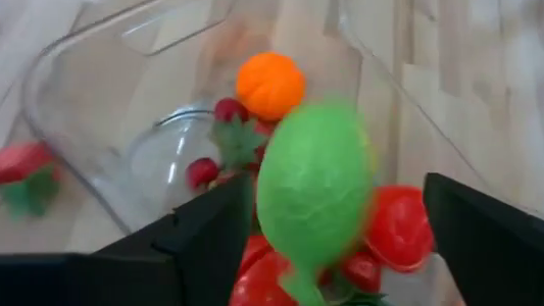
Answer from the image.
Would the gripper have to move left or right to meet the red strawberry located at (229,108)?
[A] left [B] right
A
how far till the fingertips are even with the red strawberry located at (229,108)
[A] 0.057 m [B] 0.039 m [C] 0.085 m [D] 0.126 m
D
